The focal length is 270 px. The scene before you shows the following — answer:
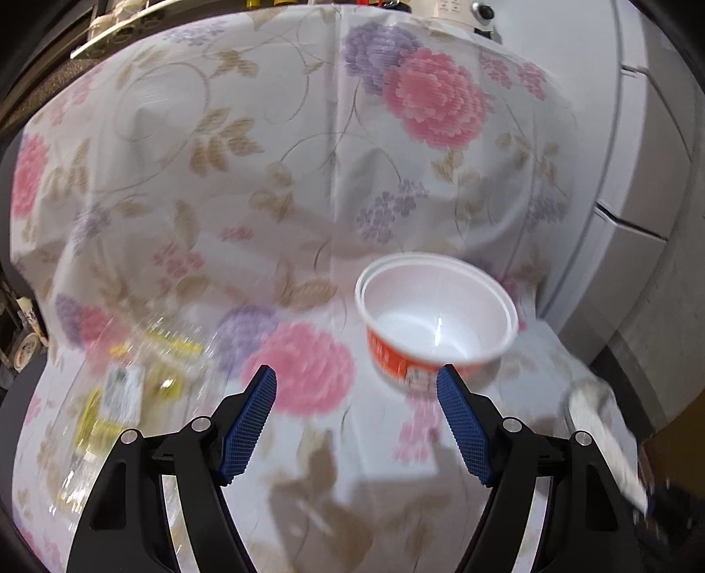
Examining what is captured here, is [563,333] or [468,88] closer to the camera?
[468,88]

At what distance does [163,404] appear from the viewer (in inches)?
7.12

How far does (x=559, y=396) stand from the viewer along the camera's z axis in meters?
0.210

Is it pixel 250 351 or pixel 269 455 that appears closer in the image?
pixel 269 455

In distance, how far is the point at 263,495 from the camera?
0.146 m

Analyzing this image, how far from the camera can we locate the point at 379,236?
25.8 cm

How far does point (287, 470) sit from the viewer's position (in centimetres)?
16.5

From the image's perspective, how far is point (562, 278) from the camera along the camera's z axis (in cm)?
39.6

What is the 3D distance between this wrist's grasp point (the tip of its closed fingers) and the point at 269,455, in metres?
0.111

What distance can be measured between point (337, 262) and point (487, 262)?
0.573ft

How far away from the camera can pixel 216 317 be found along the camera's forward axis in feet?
0.856

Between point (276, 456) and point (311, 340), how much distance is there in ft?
0.411

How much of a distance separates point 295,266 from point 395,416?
0.166 m

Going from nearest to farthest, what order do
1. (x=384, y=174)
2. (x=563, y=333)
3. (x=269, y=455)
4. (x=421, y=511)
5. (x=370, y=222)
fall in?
(x=421, y=511) < (x=269, y=455) < (x=384, y=174) < (x=370, y=222) < (x=563, y=333)

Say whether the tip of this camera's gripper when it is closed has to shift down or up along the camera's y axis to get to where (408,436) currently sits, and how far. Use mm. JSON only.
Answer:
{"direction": "down", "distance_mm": 75}

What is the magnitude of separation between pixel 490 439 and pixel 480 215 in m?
0.246

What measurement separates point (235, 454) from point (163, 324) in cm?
24.5

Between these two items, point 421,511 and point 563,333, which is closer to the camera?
point 421,511

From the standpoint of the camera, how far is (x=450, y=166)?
0.737 feet

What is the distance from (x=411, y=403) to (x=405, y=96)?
27.5cm

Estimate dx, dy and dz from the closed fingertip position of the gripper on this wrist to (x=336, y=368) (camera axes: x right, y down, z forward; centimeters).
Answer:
(-1.7, 2.9, 11.7)

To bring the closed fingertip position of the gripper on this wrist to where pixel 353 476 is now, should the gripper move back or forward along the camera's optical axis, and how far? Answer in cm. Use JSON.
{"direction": "forward", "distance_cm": 3.7}

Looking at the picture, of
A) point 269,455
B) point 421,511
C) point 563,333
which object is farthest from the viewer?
point 563,333

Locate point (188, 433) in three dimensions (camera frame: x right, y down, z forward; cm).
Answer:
(-5.1, 4.1, 6.4)

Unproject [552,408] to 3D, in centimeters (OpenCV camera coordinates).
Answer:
(19.7, 10.8, 20.2)

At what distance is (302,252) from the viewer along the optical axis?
25.0 cm

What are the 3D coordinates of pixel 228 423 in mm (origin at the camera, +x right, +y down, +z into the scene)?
(-40, 39, 74)
